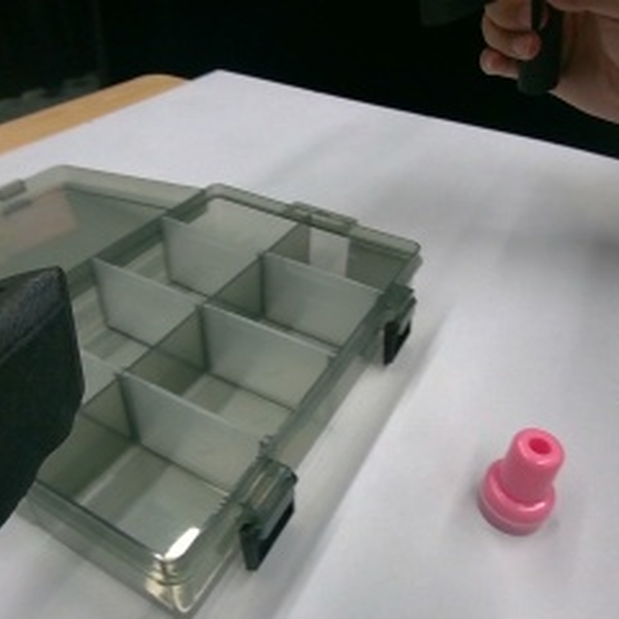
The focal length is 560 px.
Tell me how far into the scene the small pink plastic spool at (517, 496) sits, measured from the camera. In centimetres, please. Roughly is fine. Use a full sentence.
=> From where the picture was taken, the small pink plastic spool at (517, 496) is about 20 centimetres away.
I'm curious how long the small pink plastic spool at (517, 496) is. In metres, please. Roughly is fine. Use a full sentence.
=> The estimate for the length of the small pink plastic spool at (517, 496) is 0.04 metres.
